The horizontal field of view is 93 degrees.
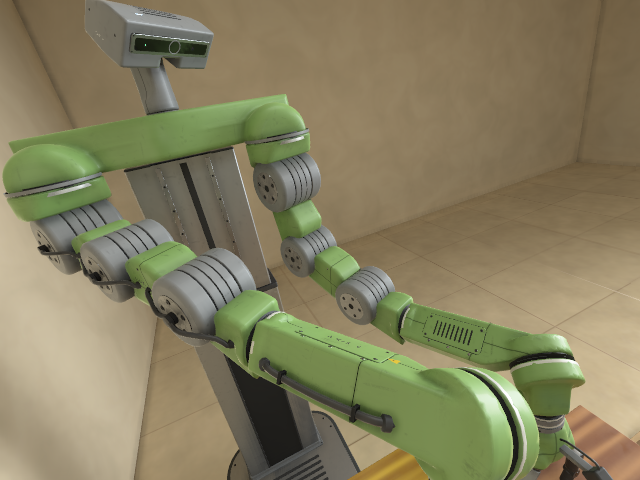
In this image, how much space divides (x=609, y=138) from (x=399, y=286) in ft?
13.57

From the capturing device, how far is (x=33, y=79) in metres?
1.84

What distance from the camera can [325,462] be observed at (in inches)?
44.75

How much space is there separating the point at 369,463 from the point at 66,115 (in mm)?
2893

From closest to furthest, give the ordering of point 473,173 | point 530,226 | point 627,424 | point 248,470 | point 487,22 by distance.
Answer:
point 248,470 < point 627,424 < point 530,226 < point 487,22 < point 473,173

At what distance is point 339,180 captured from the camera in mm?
3191

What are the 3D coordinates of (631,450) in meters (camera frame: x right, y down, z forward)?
(0.558, 0.377, 0.546)

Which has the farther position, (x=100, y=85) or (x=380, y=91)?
(x=380, y=91)

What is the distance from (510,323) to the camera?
6.329 ft

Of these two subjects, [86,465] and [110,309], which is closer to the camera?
[86,465]

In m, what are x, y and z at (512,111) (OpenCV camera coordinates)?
(2.422, -1.617, 3.829)

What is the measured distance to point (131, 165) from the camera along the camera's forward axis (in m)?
0.55

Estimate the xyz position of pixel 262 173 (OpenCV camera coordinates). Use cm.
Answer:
(-11.8, -13.7, 62.6)

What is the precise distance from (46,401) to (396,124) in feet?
10.96

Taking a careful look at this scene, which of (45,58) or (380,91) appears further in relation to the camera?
(380,91)

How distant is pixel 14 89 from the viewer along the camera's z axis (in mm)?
1574

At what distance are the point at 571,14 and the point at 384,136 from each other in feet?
9.65

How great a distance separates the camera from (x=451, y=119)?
3.50 meters

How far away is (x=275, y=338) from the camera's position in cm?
30.6

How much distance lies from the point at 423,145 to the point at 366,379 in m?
3.61

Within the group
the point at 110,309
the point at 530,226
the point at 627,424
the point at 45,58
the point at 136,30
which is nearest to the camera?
the point at 136,30

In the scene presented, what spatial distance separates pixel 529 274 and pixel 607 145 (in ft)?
11.24

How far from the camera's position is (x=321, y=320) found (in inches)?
89.97
